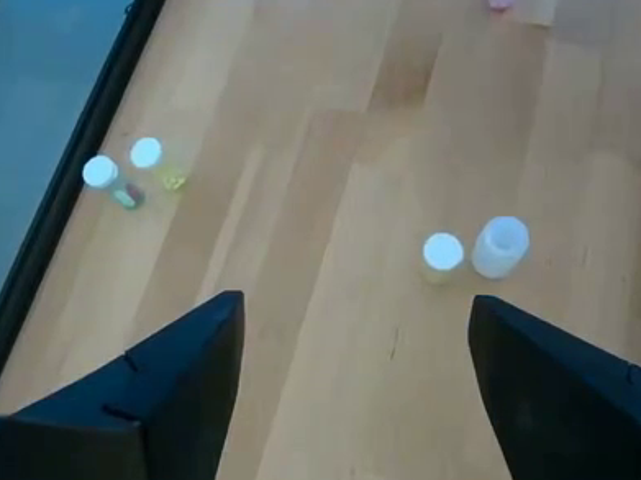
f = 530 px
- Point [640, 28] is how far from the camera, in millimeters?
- 466 mm
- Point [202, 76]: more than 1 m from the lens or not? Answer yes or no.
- No
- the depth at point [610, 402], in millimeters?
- 65 mm
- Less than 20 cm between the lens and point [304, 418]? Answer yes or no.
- No
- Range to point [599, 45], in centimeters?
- 46.7 cm
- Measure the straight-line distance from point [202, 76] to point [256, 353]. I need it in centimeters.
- 27.4 cm
